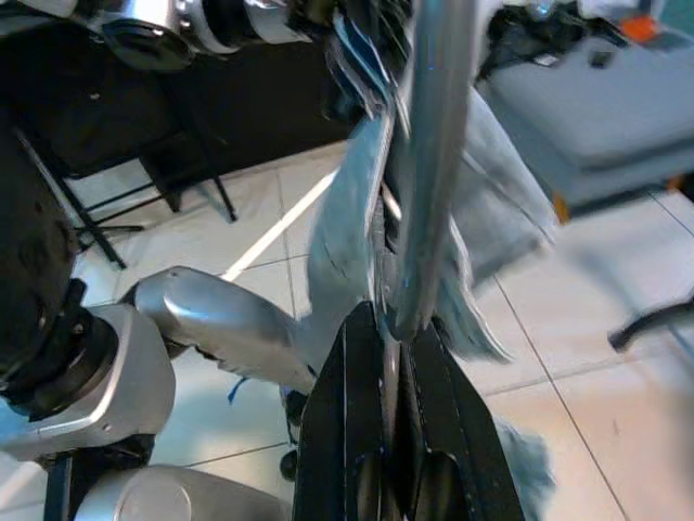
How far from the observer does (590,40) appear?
1.060m

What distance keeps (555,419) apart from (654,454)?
0.175m

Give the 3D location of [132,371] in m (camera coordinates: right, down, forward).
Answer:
(-0.172, 0.094, 0.353)

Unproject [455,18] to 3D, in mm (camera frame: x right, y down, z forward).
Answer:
(14, -31, 57)

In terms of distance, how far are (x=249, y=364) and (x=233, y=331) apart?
0.059m

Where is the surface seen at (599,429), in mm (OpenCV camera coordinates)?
(505, 348, 874)

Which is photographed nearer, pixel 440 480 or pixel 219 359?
pixel 440 480

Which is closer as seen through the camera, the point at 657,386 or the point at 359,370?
the point at 359,370

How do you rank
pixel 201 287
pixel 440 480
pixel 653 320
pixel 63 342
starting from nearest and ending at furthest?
pixel 440 480 < pixel 63 342 < pixel 201 287 < pixel 653 320

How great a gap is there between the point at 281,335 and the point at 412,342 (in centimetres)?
47.7

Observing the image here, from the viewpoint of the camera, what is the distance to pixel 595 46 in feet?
3.423

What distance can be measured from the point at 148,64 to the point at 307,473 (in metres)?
0.392

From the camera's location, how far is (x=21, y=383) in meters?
0.294

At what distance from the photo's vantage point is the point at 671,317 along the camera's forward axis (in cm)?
86.3

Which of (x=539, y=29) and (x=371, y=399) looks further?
(x=539, y=29)

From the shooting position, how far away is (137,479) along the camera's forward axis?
1.088 feet

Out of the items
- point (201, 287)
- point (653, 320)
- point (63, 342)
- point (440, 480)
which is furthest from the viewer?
point (653, 320)

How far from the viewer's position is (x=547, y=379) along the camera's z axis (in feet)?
3.094

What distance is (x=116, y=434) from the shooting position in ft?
1.100

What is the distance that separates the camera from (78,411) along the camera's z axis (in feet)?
1.041

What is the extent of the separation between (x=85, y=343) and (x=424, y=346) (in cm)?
32.6

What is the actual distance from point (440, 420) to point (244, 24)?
346 millimetres

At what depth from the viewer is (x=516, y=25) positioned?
3.521 feet
